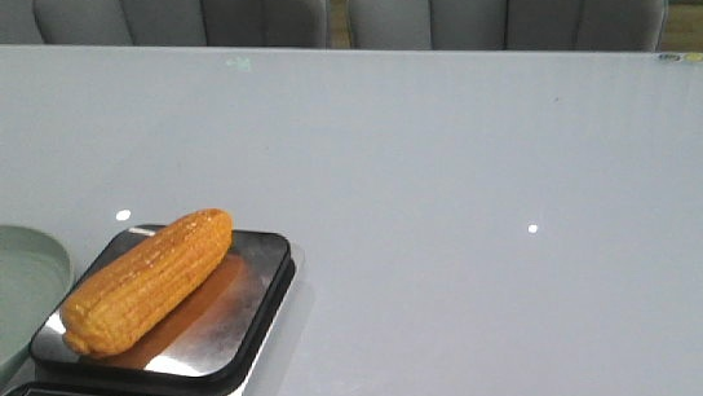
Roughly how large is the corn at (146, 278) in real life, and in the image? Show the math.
Real size ≈ 13.2 cm
Endpoints: (69, 347), (224, 211)
Size in pixels = √((224 - 69)² + (347 - 211)²) = 206 px
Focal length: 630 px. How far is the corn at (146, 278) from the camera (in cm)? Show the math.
Distance from the camera = focal length × real size / size in pixels = 630 × 13.2 / 206 = 40.4 cm
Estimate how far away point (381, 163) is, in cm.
62.0
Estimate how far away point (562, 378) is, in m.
0.41
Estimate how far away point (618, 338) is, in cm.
43.5
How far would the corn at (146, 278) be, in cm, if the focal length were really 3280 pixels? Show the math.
Distance from the camera = focal length × real size / size in pixels = 3280 × 13.2 / 206 = 210.2 cm
